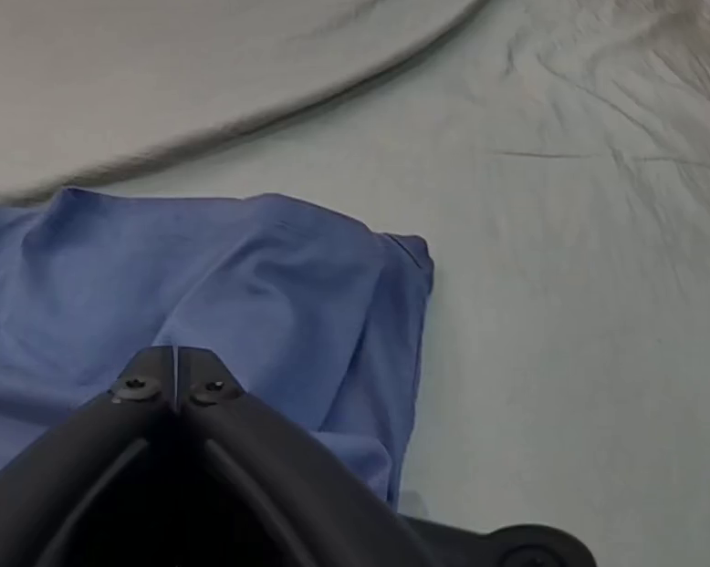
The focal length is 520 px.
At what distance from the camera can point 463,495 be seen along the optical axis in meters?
0.214

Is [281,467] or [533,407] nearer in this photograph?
[281,467]

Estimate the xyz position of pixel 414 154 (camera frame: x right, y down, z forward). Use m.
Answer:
(0.040, -0.080, 0.330)

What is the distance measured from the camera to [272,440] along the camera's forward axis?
0.082m

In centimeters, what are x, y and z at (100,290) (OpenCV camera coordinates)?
(-10.6, 0.7, 20.4)

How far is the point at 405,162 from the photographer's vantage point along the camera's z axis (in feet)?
1.065

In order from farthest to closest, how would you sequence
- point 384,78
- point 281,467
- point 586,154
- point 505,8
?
point 505,8 → point 384,78 → point 586,154 → point 281,467

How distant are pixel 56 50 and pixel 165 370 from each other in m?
0.429

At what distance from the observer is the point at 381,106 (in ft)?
1.171

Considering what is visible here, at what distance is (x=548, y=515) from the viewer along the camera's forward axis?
21.0 centimetres

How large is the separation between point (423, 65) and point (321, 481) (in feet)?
1.255

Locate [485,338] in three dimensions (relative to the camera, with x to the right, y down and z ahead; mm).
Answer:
(64, 29, 258)

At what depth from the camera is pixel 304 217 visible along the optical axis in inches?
8.83

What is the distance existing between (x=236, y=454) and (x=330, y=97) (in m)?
0.315

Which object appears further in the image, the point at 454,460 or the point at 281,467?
the point at 454,460

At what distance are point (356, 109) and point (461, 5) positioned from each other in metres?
0.212

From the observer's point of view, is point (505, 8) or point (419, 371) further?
point (505, 8)

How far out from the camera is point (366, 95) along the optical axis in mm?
363

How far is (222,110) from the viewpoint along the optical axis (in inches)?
13.41

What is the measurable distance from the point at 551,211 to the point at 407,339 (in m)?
0.143

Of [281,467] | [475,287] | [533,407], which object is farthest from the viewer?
[475,287]

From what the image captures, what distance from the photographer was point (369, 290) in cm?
22.0

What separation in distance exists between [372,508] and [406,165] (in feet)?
0.901
